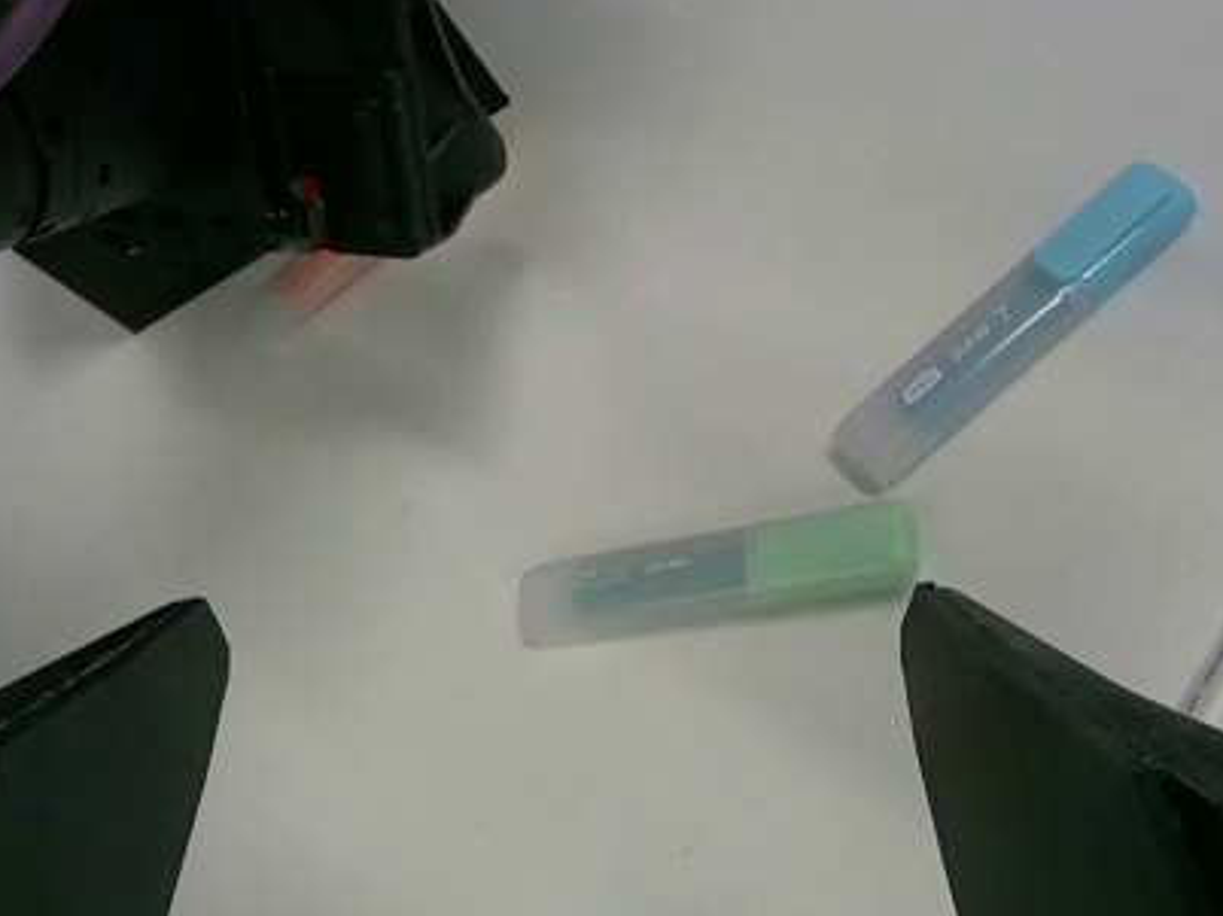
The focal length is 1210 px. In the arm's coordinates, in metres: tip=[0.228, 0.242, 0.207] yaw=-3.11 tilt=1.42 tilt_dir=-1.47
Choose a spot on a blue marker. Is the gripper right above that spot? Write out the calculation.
Blue marker: at (1127, 226)
Where the gripper would land: (888, 888)
Gap right in the picture ≈ 0.091 m
Gap up in the picture ≈ 0.157 m
Picture right, in the arm's axes = (cos(yaw), sin(yaw)) = (cos(-3.11), sin(-3.11)) = (-1.000, -0.032)
Picture up, in the arm's axes = (-sin(yaw), cos(yaw)) = (0.032, -1.000)
Move = gap right · picture right + gap up · picture up = 0.091 · (-1.000, -0.032) + 0.157 · (0.032, -1.000) = (-0.086, -0.160) m
New position = tip + move = (0.228, 0.242) + (-0.086, -0.160) = (0.142, 0.082) m
Length of the move = √((-0.086)² + (-0.160)²) = 0.182 m
Lined up (within 0.02 m)? 0.182 ≥ 0.02, so no
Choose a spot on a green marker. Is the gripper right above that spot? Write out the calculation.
Green marker: at (856, 549)
Where the gripper would land: (888, 888)
Gap right in the picture ≈ 0.007 m, ignoring height (the point only appears left of the landing spot because of the viewpoint)
Gap up in the picture ≈ 0.082 m
Picture right, in the arm's axes = (cos(yaw), sin(yaw)) = (cos(-3.11), sin(-3.11)) = (-1.000, -0.032)
Picture up, in the arm's axes = (-sin(yaw), cos(yaw)) = (0.032, -1.000)
Move = gap right · picture right + gap up · picture up = 0.007 · (-1.000, -0.032) + 0.082 · (0.032, -1.000) = (-0.004, -0.082) m
New position = tip + move = (0.228, 0.242) + (-0.004, -0.082) = (0.224, 0.160) m
Length of the move = √((-0.004)² + (-0.082)²) = 0.082 m
Lined up (within 0.02 m)? 0.082 ≥ 0.02, so no
